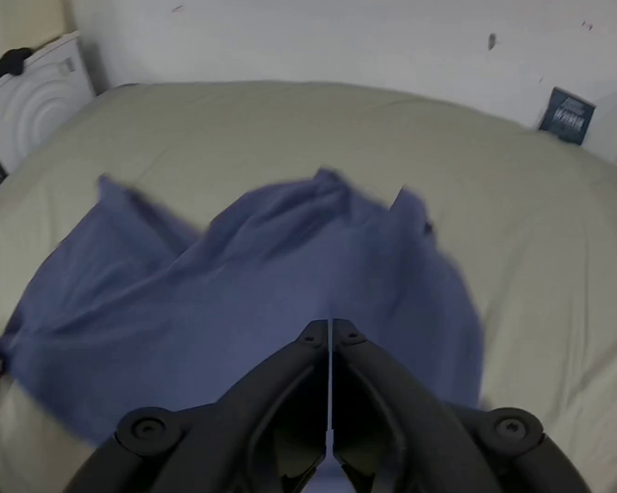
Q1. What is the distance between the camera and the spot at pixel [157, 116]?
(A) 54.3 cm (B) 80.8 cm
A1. (A)

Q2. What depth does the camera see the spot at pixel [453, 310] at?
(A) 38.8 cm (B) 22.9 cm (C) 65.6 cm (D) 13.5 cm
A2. (B)

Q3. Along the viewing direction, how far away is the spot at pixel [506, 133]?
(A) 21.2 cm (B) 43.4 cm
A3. (B)

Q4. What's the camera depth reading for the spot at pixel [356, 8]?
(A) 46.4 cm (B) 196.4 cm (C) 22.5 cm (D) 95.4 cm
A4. (A)

